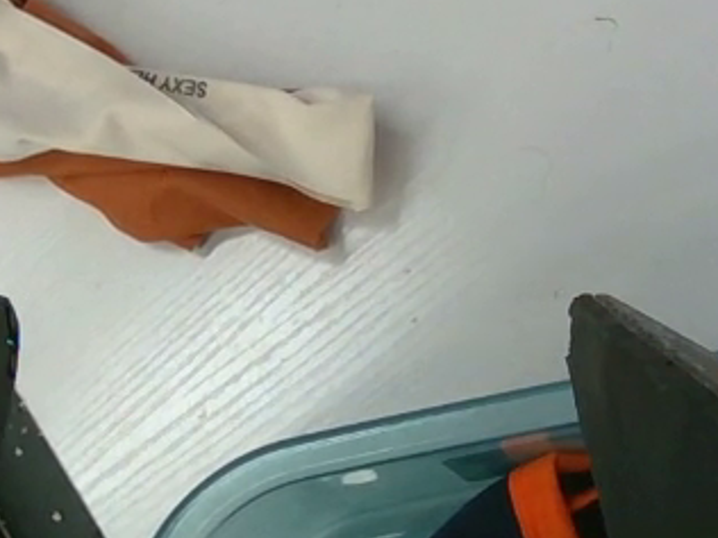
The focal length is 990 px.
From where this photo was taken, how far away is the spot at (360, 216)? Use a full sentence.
The distance between the camera and the spot at (360, 216) comes out to 42.9 centimeters.

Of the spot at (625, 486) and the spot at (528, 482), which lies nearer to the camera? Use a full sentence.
Of the two, the spot at (625, 486) and the spot at (528, 482), the one nearest the camera is the spot at (625, 486).

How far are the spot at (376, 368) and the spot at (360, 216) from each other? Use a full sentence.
Between the spot at (376, 368) and the spot at (360, 216), the distance is 6.6 centimeters.

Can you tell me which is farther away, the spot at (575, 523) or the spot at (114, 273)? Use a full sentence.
Of the spot at (575, 523) and the spot at (114, 273), the more remote from the camera is the spot at (114, 273).

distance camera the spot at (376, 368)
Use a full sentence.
The distance between the camera and the spot at (376, 368) comes out to 41.3 centimeters.

